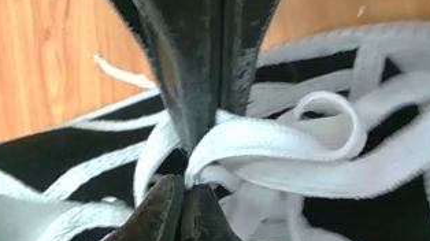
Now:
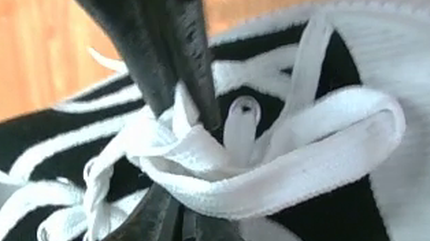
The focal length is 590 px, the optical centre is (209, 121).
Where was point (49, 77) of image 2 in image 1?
[42, 81]
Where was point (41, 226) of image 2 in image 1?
out of view
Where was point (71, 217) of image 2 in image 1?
out of view
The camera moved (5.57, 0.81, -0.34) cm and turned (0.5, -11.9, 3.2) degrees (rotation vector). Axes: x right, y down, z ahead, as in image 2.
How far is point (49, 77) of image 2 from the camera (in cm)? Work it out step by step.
In image 1: (42, 81)
Lens distortion: small
Corrected for the turn = (42, 81) rotated by (-0.5, 11.9, -3.2) degrees = (167, 93)
Disparity in x = 167 - 49 = 118 px
Pixels from centre = 167 - 209 = -42 px
Depth = (focal length × move right - pixels from centre × move ahead) / disparity = (590 × 5.57 - (-42) × (-0.34)) / 118 = (3286.3 - 14.28) / 118 = 3272.02 / 118 = 27.7 cm
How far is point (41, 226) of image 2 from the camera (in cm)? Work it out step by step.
In image 1: out of view, so can't triangulate
Depth by eye ≈ 16.8 cm
